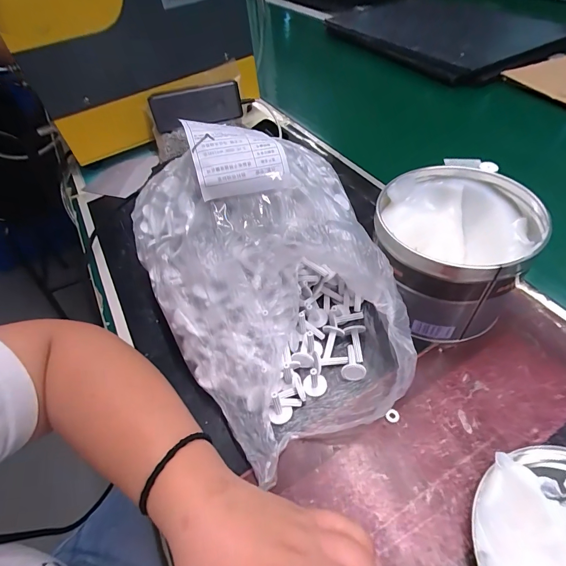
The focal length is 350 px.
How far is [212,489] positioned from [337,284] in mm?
208

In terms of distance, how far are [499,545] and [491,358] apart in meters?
0.14

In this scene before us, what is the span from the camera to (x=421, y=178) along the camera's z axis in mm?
324

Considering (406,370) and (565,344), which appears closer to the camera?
(406,370)

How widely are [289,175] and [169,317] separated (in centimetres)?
16.5

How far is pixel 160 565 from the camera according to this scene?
0.37m

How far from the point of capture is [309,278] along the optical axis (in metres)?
0.33

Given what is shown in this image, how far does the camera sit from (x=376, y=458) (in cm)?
26.1

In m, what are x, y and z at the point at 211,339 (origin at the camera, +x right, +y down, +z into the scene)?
(-0.063, 0.050, 0.304)

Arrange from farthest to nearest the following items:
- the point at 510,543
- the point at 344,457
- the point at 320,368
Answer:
the point at 320,368
the point at 344,457
the point at 510,543

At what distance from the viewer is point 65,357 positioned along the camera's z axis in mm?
267

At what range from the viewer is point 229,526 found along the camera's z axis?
0.635 feet

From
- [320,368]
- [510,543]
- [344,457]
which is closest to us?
[510,543]

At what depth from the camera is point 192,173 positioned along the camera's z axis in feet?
1.04

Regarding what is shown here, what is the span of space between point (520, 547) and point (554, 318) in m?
0.20

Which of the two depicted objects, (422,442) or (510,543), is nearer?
(510,543)

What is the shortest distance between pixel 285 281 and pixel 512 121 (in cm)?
65.6

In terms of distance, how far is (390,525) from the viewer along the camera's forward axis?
233 millimetres

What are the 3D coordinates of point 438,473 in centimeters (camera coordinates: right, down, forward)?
(11.3, 13.8, 25.0)

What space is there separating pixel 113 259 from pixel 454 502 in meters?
0.43

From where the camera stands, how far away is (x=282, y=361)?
28.7 centimetres

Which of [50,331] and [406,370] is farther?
[50,331]

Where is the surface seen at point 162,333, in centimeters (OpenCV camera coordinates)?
(-12.3, 5.2, 35.4)
